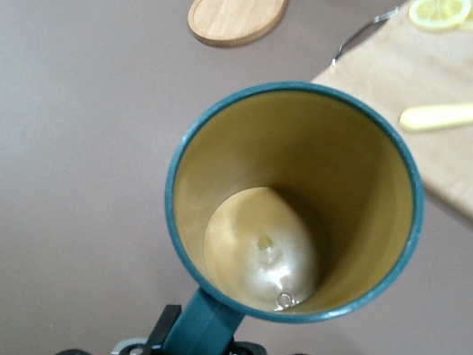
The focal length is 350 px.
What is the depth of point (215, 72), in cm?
45.8
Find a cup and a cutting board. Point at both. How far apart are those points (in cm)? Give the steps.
Cup: pixel (294, 189), depth ~ 17.9 cm
Cutting board: pixel (403, 67), depth ~ 37.5 cm
Gap across the image ~ 21.3 cm
Depth gap = 37.5 - 17.9 = 19.6 cm
Distance = sqrt(gap across the image**2 + depth gap**2) = sqrt(21.3**2 + 19.6**2) = 28.9 cm
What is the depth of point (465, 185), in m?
0.305
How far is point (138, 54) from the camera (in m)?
0.510
